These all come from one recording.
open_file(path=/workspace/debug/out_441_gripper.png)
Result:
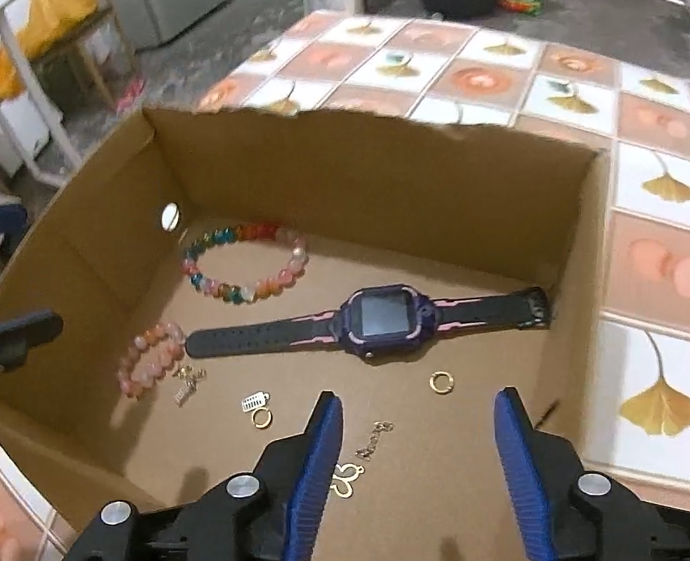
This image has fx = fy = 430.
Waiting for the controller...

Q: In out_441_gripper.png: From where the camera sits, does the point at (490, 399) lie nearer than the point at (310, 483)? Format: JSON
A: {"value": false}
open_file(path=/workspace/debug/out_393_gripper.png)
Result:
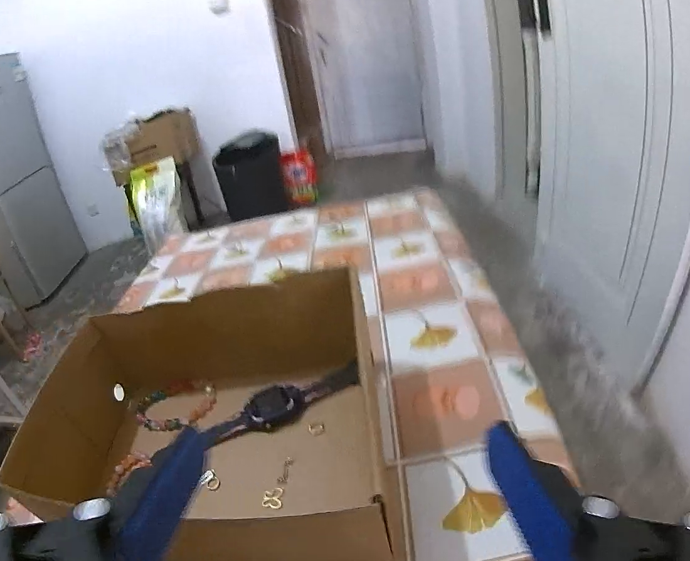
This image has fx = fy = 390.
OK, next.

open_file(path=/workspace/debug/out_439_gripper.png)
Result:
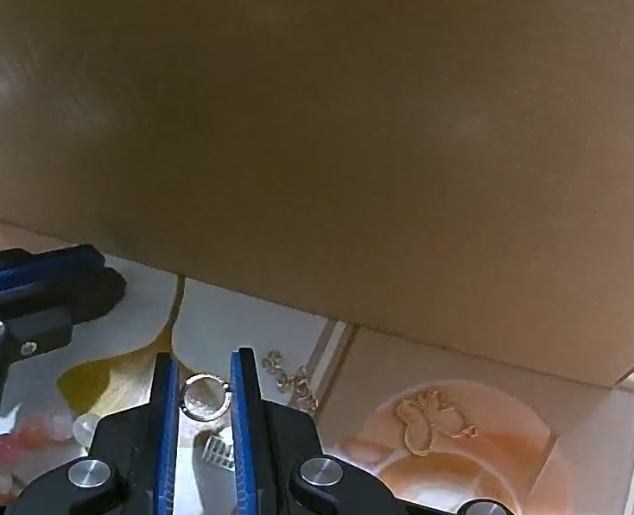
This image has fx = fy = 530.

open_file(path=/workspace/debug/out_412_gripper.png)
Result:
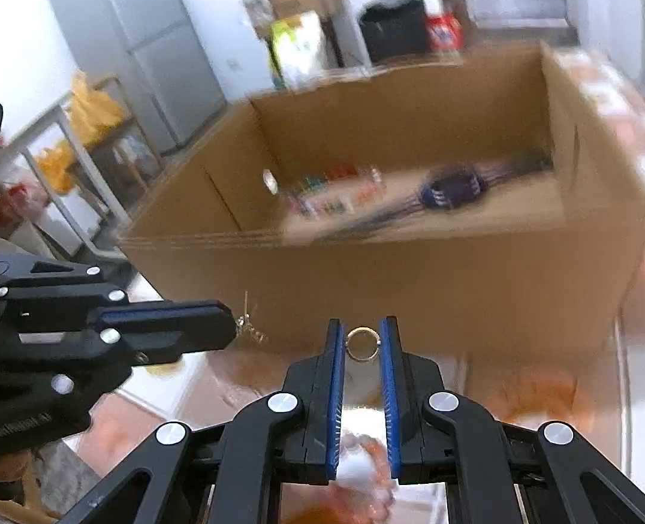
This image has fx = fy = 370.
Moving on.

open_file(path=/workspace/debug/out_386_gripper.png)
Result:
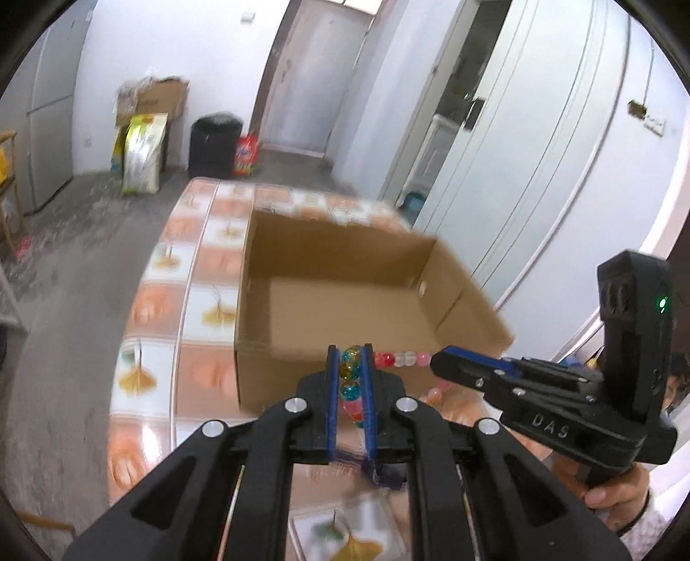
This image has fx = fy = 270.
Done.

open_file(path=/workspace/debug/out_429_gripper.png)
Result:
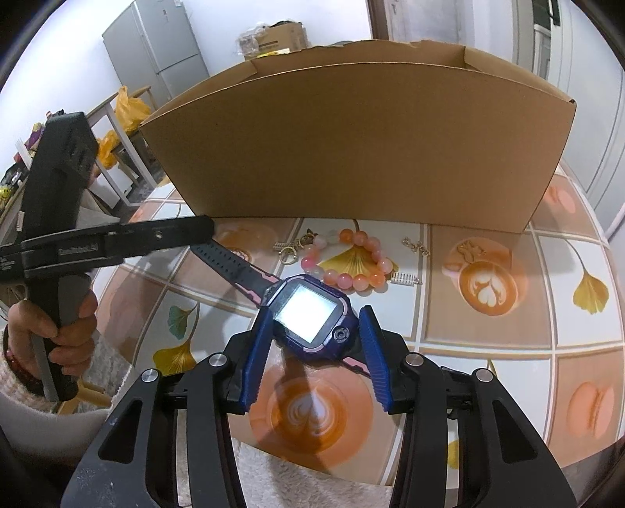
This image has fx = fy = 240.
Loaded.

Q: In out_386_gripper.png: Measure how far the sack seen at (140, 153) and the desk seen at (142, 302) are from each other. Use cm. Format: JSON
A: {"value_cm": 145.4}
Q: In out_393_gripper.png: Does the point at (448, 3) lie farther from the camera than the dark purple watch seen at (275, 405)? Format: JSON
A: {"value": true}
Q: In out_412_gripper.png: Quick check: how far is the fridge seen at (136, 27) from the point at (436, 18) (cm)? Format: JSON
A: {"value_cm": 166.8}
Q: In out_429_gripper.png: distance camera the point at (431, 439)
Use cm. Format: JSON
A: {"value_cm": 4.2}
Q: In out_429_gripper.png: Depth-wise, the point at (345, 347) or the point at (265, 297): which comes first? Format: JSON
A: {"value": "point at (345, 347)"}
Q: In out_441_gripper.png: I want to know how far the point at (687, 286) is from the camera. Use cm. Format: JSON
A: {"value_cm": 22.4}
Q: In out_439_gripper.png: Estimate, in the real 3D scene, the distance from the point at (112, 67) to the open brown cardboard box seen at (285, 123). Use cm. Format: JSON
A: {"value_cm": 3.5}
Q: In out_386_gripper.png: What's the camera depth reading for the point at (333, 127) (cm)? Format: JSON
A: {"value_cm": 249.5}
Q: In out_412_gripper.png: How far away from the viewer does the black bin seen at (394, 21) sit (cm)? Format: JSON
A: {"value_cm": 142.2}
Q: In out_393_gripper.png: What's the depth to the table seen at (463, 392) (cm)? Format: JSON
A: {"value_cm": 31.8}
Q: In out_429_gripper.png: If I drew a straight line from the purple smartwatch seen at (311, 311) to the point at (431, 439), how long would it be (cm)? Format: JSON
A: {"value_cm": 8.4}
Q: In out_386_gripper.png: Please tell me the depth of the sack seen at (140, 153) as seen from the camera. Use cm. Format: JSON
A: {"value_cm": 103.5}
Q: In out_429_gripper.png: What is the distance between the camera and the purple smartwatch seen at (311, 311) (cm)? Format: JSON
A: {"value_cm": 11.8}
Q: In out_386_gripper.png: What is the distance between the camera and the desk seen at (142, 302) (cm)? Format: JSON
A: {"value_cm": 26.6}
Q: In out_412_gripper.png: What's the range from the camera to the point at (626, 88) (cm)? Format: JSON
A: {"value_cm": 30.5}
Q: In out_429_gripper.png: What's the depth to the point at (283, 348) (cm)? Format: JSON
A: {"value_cm": 12.1}
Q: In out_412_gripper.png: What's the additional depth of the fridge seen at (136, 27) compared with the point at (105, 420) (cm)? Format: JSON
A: {"value_cm": 134.9}
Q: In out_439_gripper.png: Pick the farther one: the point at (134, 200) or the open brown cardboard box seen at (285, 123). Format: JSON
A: {"value": "point at (134, 200)"}
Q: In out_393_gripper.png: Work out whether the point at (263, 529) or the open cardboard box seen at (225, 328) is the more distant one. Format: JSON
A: {"value": "open cardboard box seen at (225, 328)"}
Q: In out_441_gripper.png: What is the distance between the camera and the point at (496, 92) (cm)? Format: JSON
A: {"value_cm": 39.3}
